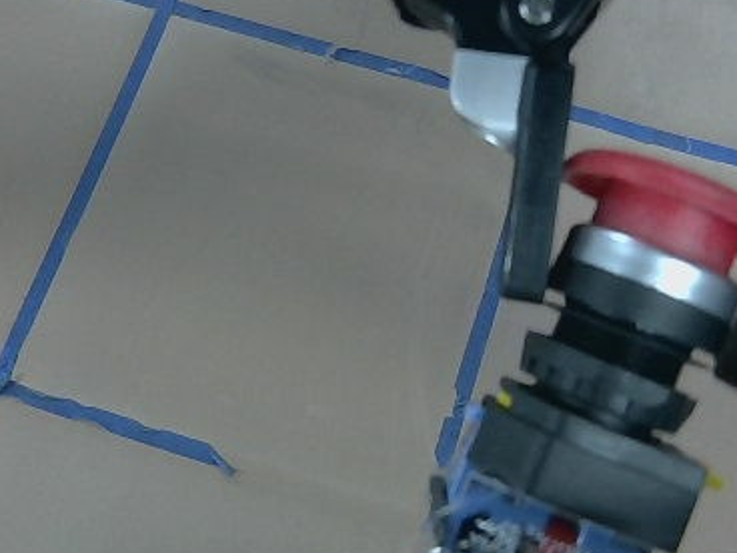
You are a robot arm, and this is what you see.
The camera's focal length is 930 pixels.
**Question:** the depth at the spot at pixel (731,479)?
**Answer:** It's about 46.8 cm away.

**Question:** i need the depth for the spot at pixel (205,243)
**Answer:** Maybe 53.0 cm.

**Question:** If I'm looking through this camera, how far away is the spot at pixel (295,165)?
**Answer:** I'd say 54.0 cm.

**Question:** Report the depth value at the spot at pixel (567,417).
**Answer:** About 15.5 cm.

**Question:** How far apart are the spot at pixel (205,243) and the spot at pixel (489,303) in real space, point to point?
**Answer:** Approximately 16.3 cm.

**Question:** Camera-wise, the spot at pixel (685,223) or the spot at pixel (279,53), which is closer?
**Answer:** The spot at pixel (685,223) is closer.

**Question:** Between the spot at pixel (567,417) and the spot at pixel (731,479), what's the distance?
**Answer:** Around 35.8 cm.

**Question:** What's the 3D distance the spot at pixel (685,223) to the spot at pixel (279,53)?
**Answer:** I'd say 44.1 cm.

